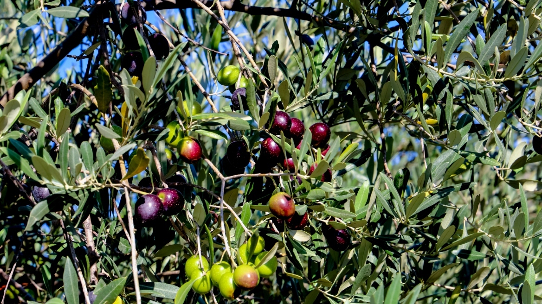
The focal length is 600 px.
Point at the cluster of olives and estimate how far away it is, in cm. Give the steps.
Pixel: (231, 275)
Opposite edges: (191, 280), (277, 261)
Size in the image = sqrt((277 - 191)^2 + (280 - 261)^2) = 88 px
Physical size ≈ 6.0 cm
Distance = focal length * physical size / size in the image = 600 * 6.0 / 88 = 40.9 cm
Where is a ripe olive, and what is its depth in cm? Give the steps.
Pixel: (148, 209)
Opposite edges: (144, 226), (152, 194)
Size in the image = sqrt((152 - 144)^2 + (226 - 194)^2) = 33 px
Physical size ≈ 2.2 cm
Distance = focal length * physical size / size in the image = 600 * 2.2 / 33 = 40.0 cm
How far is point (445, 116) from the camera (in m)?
0.489
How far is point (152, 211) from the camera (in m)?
0.398
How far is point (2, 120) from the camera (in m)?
0.374
